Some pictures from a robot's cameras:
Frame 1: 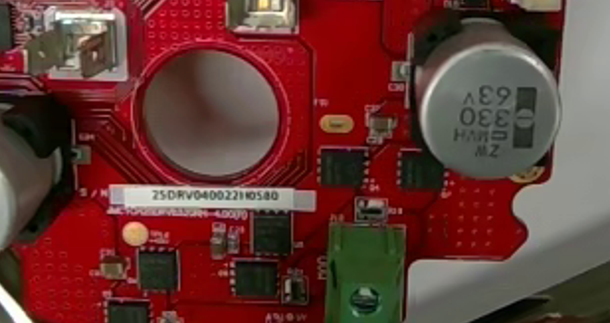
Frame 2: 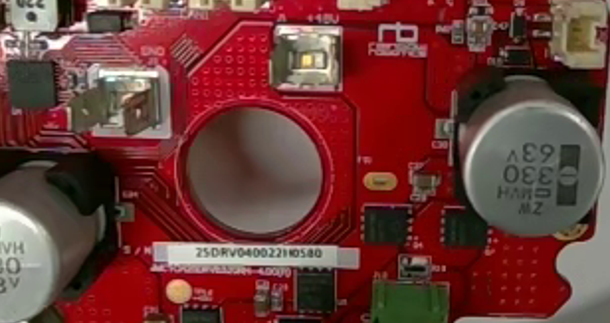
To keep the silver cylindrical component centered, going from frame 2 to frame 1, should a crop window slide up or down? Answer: up
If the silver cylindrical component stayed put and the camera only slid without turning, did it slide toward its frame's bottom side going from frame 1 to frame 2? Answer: no
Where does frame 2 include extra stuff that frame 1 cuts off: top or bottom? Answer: top
